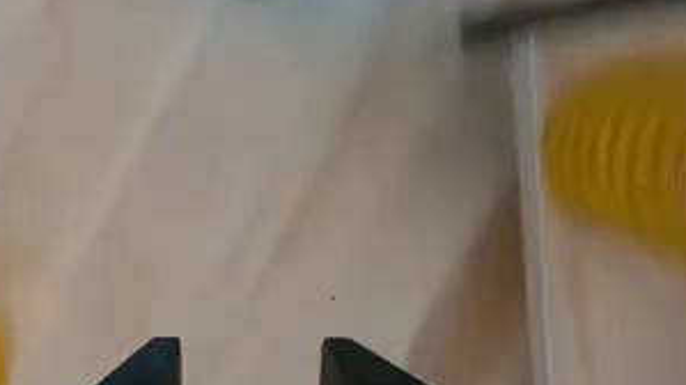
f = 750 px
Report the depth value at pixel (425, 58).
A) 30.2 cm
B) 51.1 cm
A
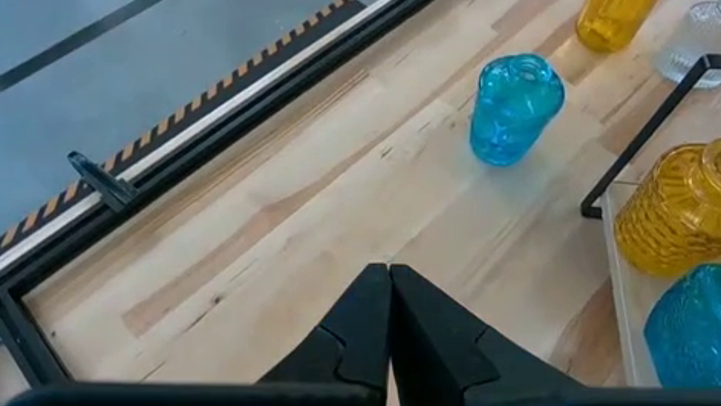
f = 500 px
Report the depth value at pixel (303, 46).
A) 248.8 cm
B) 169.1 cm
B
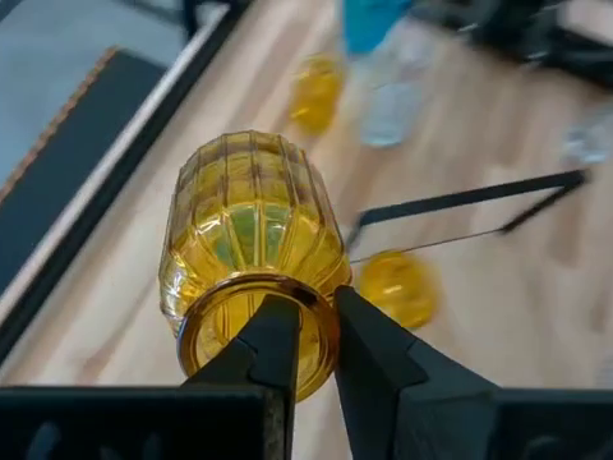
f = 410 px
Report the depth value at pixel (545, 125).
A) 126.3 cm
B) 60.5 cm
B
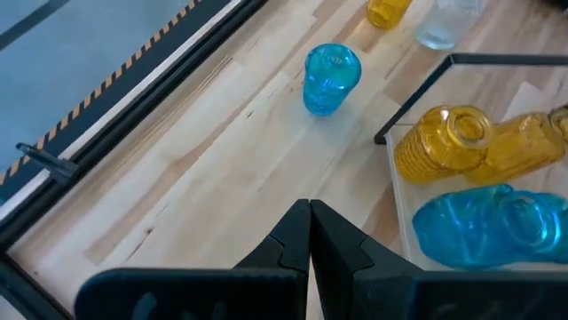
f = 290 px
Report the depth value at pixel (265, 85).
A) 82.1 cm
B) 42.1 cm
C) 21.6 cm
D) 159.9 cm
B
